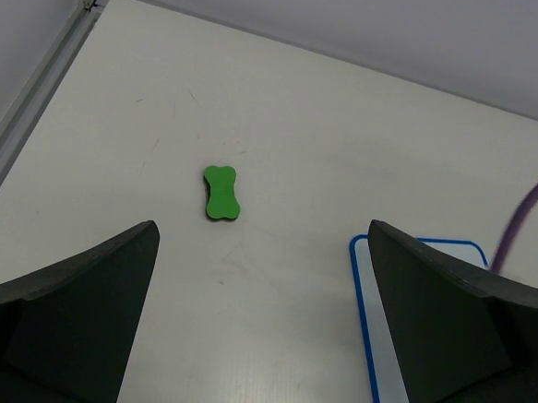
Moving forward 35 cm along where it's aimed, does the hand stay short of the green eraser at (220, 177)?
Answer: No.
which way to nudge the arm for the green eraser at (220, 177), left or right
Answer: Left.
